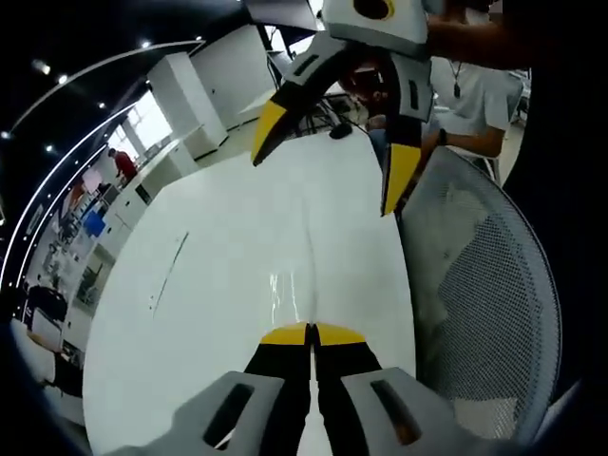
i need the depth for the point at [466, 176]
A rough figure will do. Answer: ~20 centimetres
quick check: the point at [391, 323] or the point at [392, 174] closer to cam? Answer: the point at [392, 174]
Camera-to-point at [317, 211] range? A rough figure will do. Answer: ~45 centimetres
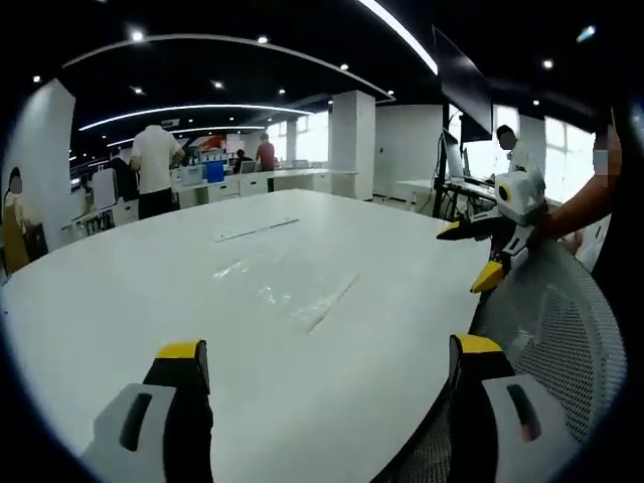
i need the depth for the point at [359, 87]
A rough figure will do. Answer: ~378 centimetres
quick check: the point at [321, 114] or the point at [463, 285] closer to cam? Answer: the point at [463, 285]
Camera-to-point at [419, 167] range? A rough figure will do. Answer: ~414 centimetres
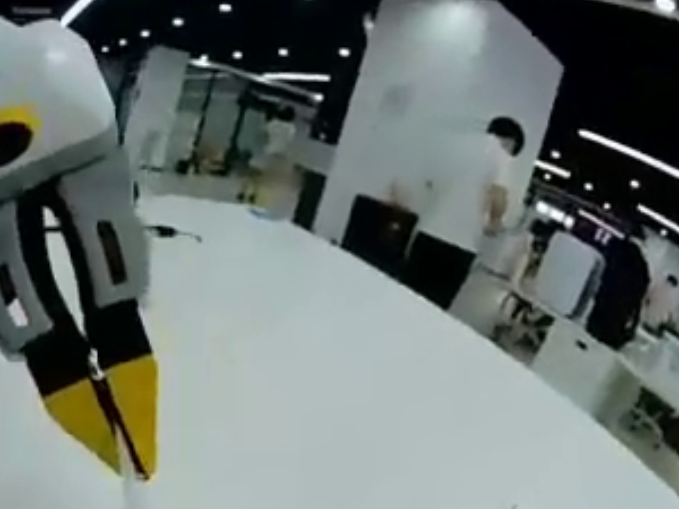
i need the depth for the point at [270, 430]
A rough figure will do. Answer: ~48 centimetres
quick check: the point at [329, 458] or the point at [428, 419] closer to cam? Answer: the point at [329, 458]
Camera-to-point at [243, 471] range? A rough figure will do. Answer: ~41 centimetres
